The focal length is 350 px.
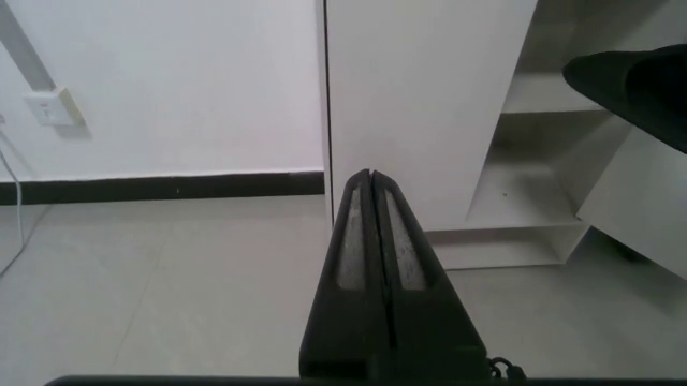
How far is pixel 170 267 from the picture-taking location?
26.27 inches

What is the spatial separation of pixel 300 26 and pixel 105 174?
52.8 centimetres

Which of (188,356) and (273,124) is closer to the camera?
(188,356)

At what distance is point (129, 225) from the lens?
73.7cm

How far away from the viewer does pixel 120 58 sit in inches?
23.80

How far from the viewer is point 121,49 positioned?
0.596 meters

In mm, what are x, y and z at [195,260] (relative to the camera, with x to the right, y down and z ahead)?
(-284, 123, 678)

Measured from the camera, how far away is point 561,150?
632 millimetres

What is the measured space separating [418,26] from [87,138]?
682mm

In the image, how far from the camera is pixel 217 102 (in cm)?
66.3

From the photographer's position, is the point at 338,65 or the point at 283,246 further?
the point at 283,246

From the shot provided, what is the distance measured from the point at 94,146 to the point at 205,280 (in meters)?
0.368

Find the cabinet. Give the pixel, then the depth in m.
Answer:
(429, 97), 0.424 m

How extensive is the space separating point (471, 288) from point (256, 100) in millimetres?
545

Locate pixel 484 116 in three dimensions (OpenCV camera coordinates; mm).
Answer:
(187, -105, 444)

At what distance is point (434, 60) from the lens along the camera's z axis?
1.295ft

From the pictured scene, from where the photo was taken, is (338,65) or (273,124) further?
(273,124)

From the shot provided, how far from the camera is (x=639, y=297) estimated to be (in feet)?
2.055
